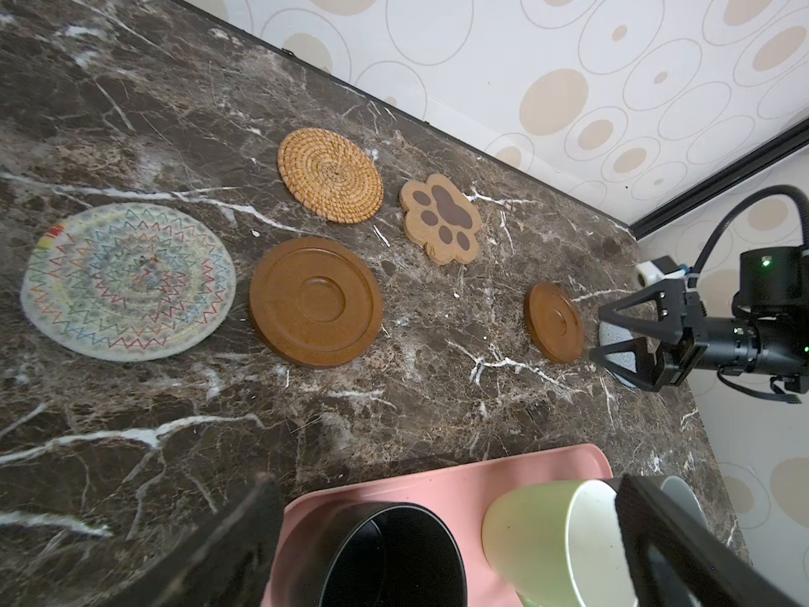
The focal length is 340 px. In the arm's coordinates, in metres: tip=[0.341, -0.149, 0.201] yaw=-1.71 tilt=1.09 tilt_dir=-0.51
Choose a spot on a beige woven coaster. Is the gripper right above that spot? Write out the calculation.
Beige woven coaster: pixel (331, 176)
Where the gripper would land: (287, 506)
Offset right in the image ≈ -0.017 m, after correcting for the viewing angle (in raw pixels, the point is right of the landing spot)
Offset up in the image ≈ 0.275 m
Image right, in the arm's axes = (cos(yaw), sin(yaw)) = (cos(-1.71), sin(-1.71)) = (-0.139, -0.990)
Image up, in the arm's axes = (-sin(yaw), cos(yaw)) = (0.990, -0.139)
Move = offset right * image right + offset up * image up = -0.017 * (-0.139, -0.990) + 0.275 * (0.990, -0.139) = (0.275, -0.021) m
New position = tip + move = (0.341, -0.149) + (0.275, -0.021) = (0.616, -0.170) m
Distance to move = sqrt(0.275^2 + (-0.021)^2) = 0.276 m
Lined up (within 0.02 m)? 0.276 >= 0.02, so no
